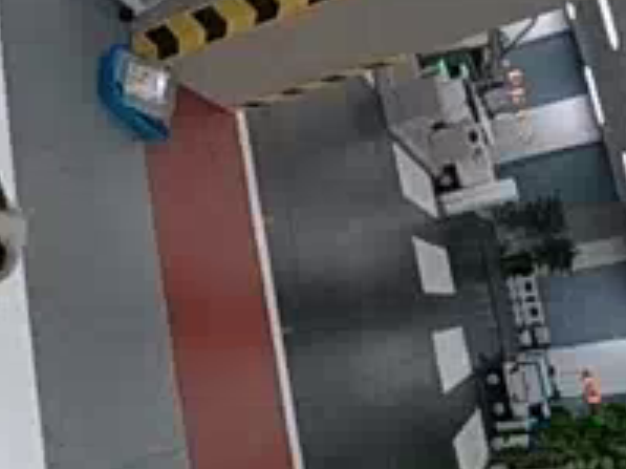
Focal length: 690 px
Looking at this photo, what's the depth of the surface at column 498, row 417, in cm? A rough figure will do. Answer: It's about 905 centimeters away.
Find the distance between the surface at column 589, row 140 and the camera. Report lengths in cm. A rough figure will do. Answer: Its depth is about 1420 centimeters.
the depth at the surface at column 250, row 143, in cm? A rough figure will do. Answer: The surface at column 250, row 143 sits about 331 centimeters away.
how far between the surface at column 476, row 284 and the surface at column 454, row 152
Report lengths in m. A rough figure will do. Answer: 2.53 meters
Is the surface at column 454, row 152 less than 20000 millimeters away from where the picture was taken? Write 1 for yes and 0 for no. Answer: 1
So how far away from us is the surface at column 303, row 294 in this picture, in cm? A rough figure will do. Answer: The camera is 355 centimeters from the surface at column 303, row 294.
